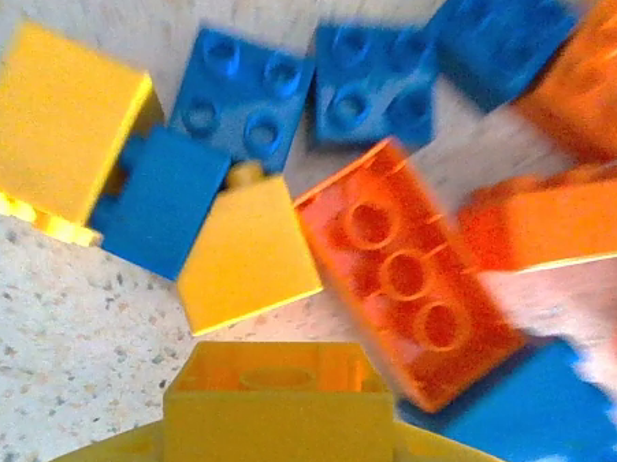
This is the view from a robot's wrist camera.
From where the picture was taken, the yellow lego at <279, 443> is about 0.066 metres away.
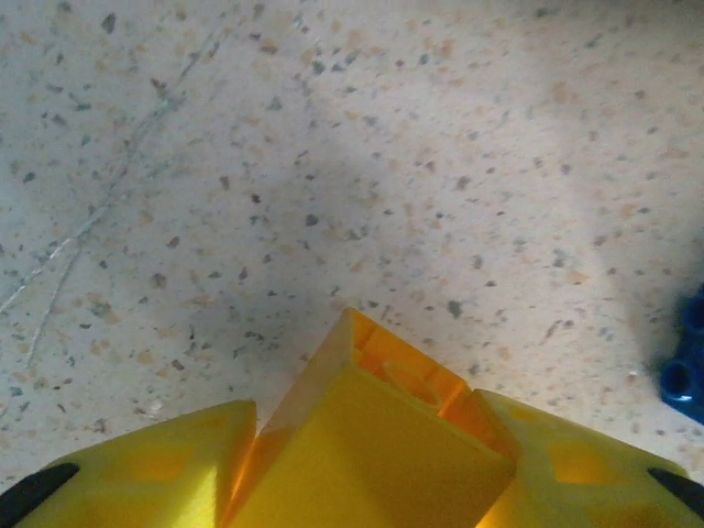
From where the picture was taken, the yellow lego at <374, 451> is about 0.070 metres away.
